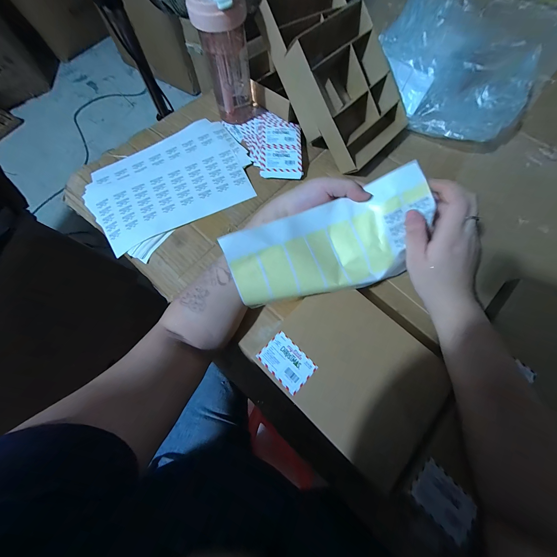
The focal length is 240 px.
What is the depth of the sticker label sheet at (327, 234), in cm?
28.5
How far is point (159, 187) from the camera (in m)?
0.423
